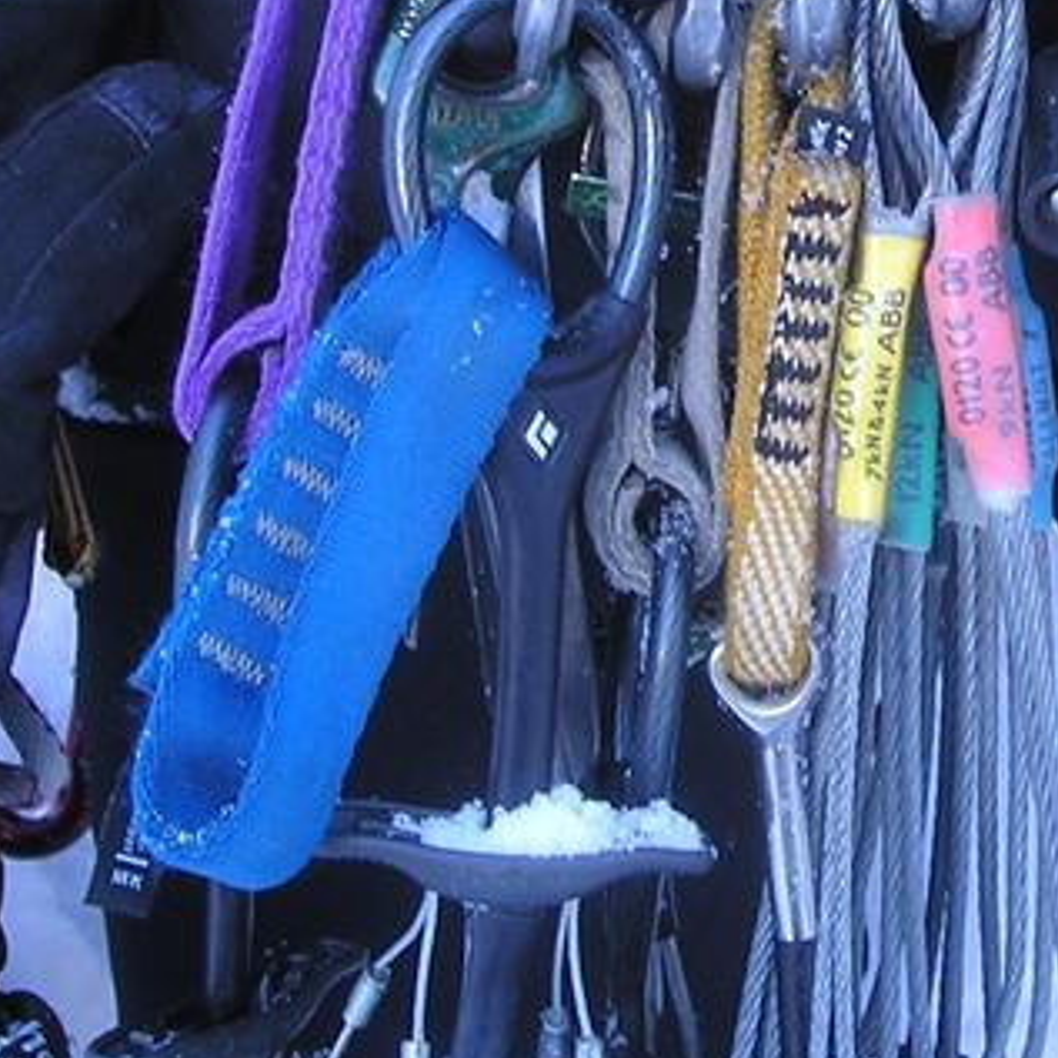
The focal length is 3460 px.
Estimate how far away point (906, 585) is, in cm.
56.7
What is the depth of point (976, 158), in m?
0.54
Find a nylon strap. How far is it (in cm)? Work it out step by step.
Position in the image: (782, 365)
Edges: (762, 692), (769, 11)
Span in pixels = √((769 - 762)² + (692 - 11)²) = 681 px
Physical span ≈ 10.4 cm
Distance = focal length × physical span / span in pixels = 3460 × 10.4 / 681 = 52.8 cm
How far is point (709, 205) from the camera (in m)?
0.54
